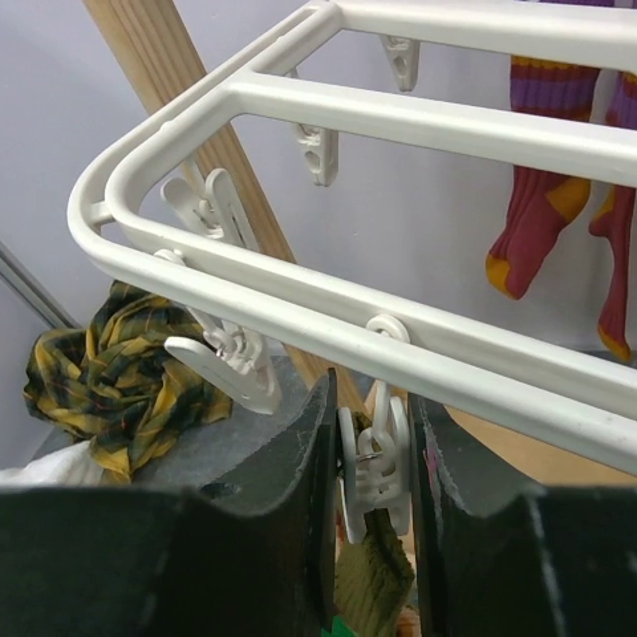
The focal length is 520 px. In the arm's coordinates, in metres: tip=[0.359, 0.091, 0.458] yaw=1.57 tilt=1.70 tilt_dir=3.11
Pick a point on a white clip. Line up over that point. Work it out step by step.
White clip: at (376, 471)
Spot straight below the gripper: (376, 392)
Error right in the picture: about -0.001 m
Error up in the picture: about -0.025 m
Picture right, in the arm's axes = (cos(yaw), sin(yaw)) = (cos(1.57), sin(1.57)) = (0.001, 1.000)
Picture up, in the arm's axes = (-sin(yaw), cos(yaw)) = (-1.000, 0.001)
Move = error right * picture right + error up * picture up = -0.001 * (0.001, 1.000) + (-0.025) * (-1.000, 0.001) = (0.025, -0.001) m
Goal = tip + move = (0.359, 0.091) + (0.025, -0.001) = (0.384, 0.090) m
Length of the move = sqrt(0.025^2 + (-0.001)^2) = 0.025 m
Lined up before moving (within 0.02 m)? 0.025 >= 0.02, so no
